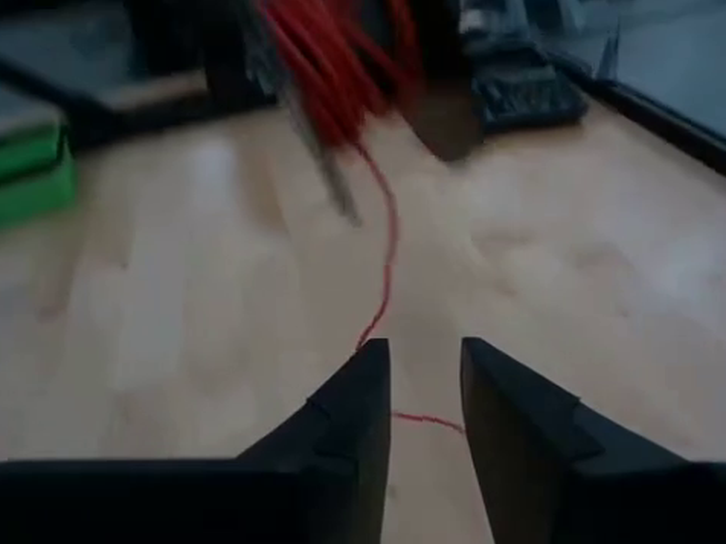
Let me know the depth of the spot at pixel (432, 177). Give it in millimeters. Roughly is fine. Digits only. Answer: 441
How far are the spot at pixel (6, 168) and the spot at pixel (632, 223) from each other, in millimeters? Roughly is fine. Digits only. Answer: 587
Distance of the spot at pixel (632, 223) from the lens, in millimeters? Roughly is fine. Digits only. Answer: 360
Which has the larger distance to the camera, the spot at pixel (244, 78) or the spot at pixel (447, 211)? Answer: spot at pixel (244, 78)
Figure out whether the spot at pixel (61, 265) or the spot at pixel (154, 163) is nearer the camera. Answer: spot at pixel (61, 265)
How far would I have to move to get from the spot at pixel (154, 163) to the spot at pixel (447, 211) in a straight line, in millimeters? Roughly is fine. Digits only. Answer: 325
